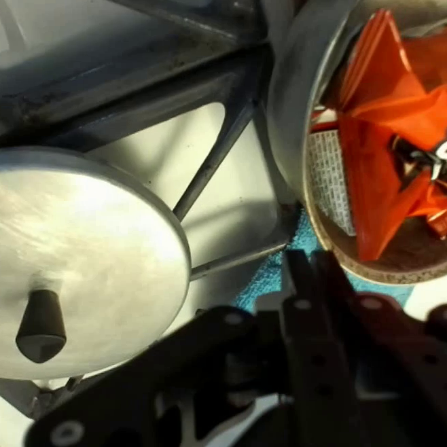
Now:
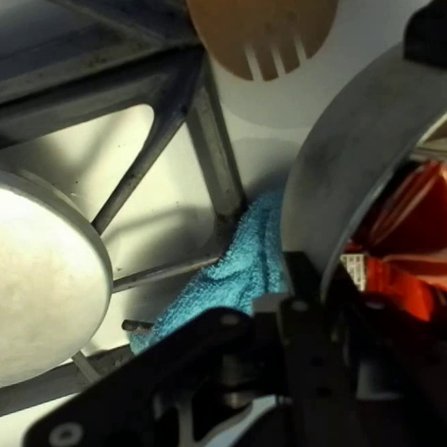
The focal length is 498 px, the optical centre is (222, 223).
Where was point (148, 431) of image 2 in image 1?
on the gripper
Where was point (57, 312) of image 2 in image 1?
[144, 295]
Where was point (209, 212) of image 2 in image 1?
[272, 204]
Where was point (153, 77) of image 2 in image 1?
[224, 76]
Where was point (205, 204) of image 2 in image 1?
[267, 196]
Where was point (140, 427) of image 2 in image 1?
on the gripper
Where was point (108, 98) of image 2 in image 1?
[185, 97]
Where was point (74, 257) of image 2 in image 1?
[160, 241]
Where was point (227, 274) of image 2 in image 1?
hidden
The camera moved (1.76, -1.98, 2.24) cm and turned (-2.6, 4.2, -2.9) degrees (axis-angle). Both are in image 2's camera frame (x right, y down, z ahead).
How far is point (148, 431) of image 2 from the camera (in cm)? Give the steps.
Same point in image 1: it moves with the camera, so can't triangulate
Depth by eye ≈ 8.8 cm
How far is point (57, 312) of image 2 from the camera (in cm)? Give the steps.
Same point in image 1: (144, 295)
Lens distortion: small
Without the rotation = (144, 295) rotated by (2.6, -4.2, 2.9) degrees = (104, 268)
Shift in x = 104 − 57 = 47 px
Pixels from centre = 104 − 222 = -118 px
Depth = (focal length × move right − pixels from centre × move ahead) ÷ shift = (498 × 1.76 − (-118) × 2.24) ÷ 47 = (876.48 − (-264.32)) ÷ 47 = 1140.8 ÷ 47 = 24.3 cm
